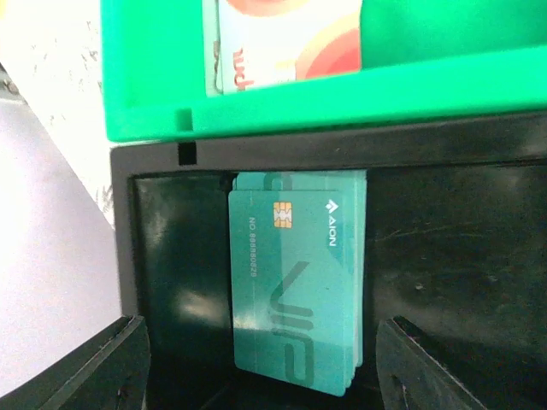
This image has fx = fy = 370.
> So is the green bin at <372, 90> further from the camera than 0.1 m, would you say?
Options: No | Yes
No
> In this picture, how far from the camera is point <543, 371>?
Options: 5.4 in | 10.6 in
5.4 in
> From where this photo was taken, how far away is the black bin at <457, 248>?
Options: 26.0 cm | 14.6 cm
14.6 cm
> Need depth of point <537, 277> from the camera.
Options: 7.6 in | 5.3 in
5.3 in
